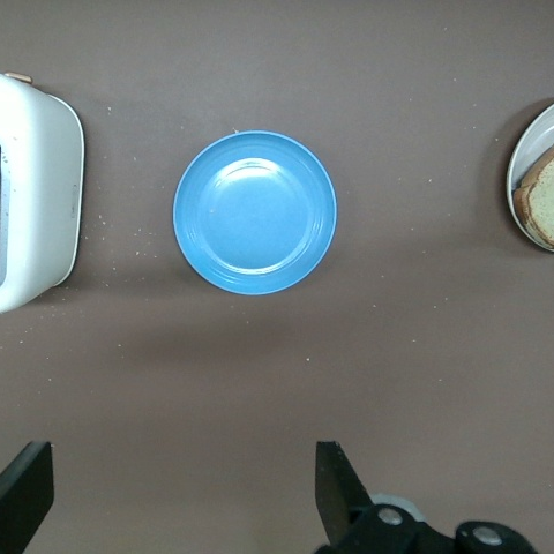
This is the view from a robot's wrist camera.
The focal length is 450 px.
Question: With columns numbered from the right edge, is the column shift that would bring the white toaster to the centre positive or negative?
Answer: negative

Question: As the camera sees it, are both 'the gripper isn't left of the white toaster' and 'the white toaster isn't right of the gripper' true?
Answer: yes

